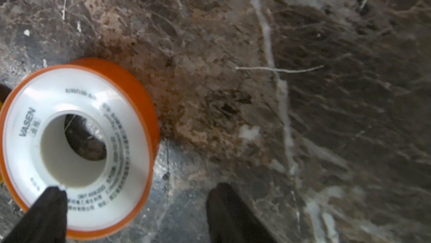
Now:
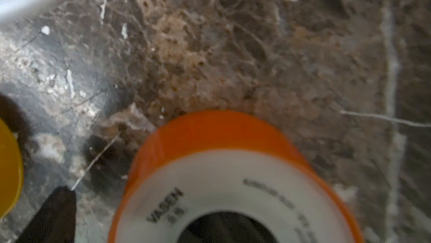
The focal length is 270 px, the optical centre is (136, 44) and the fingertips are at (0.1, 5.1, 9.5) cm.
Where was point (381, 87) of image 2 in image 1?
[260, 45]
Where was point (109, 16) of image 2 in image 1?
[67, 17]
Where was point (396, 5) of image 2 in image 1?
out of view
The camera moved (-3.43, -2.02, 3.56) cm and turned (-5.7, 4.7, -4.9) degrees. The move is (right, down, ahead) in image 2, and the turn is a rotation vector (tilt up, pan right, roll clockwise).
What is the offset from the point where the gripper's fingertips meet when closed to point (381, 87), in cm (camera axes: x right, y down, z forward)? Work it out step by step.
Same point in image 1: (260, 45)
Lens distortion: small
Corrected for the turn = (260, 45) rotated by (5.7, -4.7, 4.9) degrees = (235, 28)
Parallax in x = 235 - 381 = -146 px
Pixels from centre = 235 - 136 = 99 px
Depth = (focal length · move right - pixels from centre · move ahead) / parallax = (270 · (-3.43) - 99 · 3.56) / (-146) = (-926.1 - 352.44) / (-146) = -1278.54 / (-146) = 8.8 cm
Right of the camera = (x - centre x) · depth / focal length = (381 - 136) · 8.8 / 270 = 8.0 cm
Down from the camera = (y - centre y) · depth / focal length = (87 - 44) · 8.8 / 270 = 1.4 cm
From the fingertips = (right, down, depth) - fingertips = (8.0, 1.4, 8.8) - (0.1, 5.1, 9.5) = (7.9, -3.7, -0.7) cm
Between the fingers? no
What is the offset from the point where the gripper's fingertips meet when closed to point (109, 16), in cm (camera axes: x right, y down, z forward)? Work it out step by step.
Same point in image 1: (67, 17)
Lens distortion: small
Corrected for the turn = (67, 17) rotated by (5.7, -4.7, 4.9) degrees = (45, -19)
Parallax in x = 45 - 109 = -64 px
Pixels from centre = 45 - 136 = -91 px
Depth = (focal length · move right - pixels from centre · move ahead) / parallax = (270 · (-3.43) - (-91) · 3.56) / (-64) = (-926.1 - (-323.96)) / (-64) = -602.14 / (-64) = 9.4 cm
Right of the camera = (x - centre x) · depth / focal length = (109 - 136) · 9.4 / 270 = -0.9 cm
Down from the camera = (y - centre y) · depth / focal length = (16 - 44) · 9.4 / 270 = -1.0 cm
From the fingertips = (right, down, depth) - fingertips = (-0.9, -1.0, 9.4) - (0.1, 5.1, 9.5) = (-1.0, -6.1, -0.1) cm
Between the fingers? no
